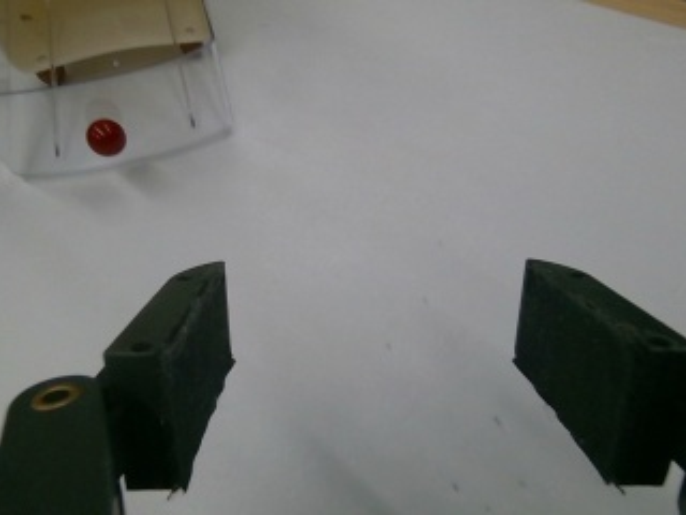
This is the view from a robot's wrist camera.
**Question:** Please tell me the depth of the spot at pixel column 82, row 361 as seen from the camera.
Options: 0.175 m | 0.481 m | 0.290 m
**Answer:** 0.175 m

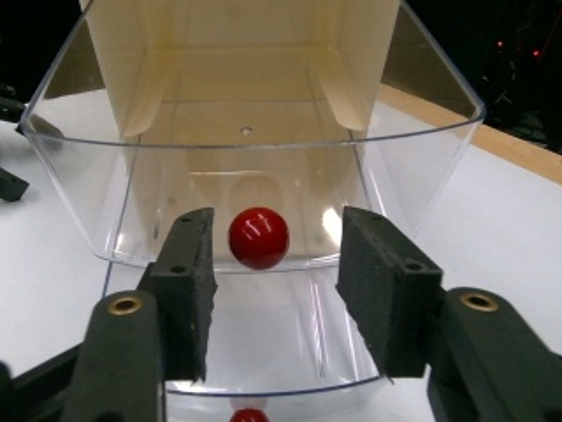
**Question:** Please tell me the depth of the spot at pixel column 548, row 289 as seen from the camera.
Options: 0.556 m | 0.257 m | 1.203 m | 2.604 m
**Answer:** 0.257 m

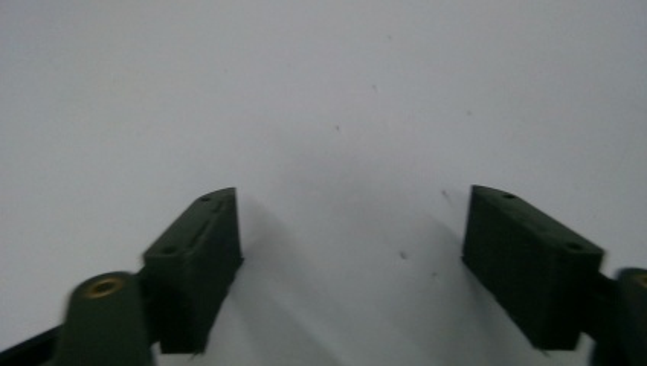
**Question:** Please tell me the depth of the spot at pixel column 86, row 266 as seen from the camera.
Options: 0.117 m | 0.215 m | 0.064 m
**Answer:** 0.117 m

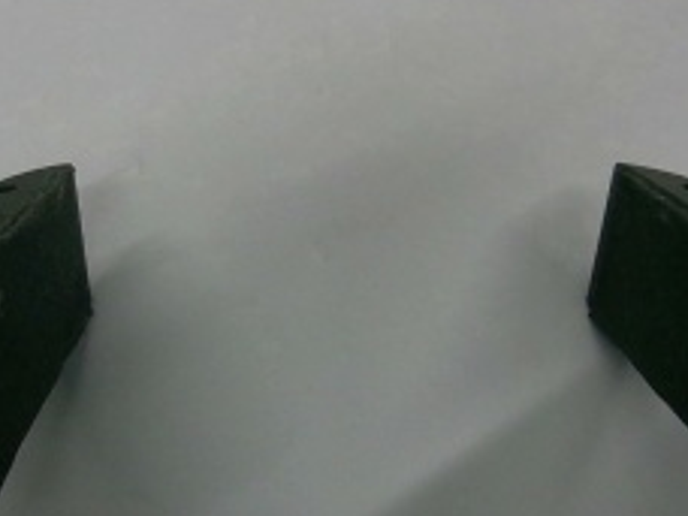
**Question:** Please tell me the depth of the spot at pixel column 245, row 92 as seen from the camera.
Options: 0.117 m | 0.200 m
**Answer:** 0.117 m

